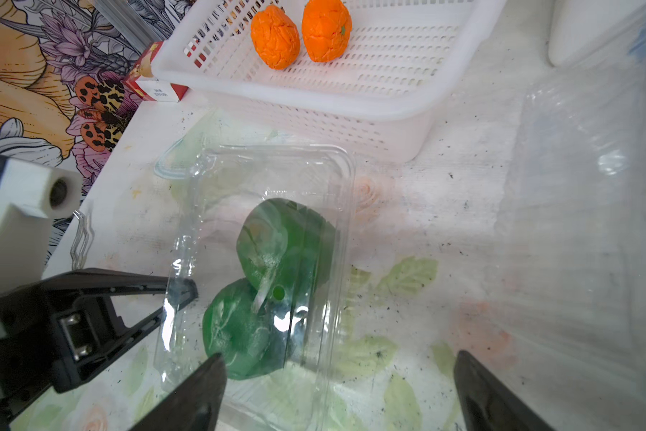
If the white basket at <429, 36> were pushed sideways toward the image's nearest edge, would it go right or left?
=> right
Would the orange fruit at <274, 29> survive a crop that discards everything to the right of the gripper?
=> yes
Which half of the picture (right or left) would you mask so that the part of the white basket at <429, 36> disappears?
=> right
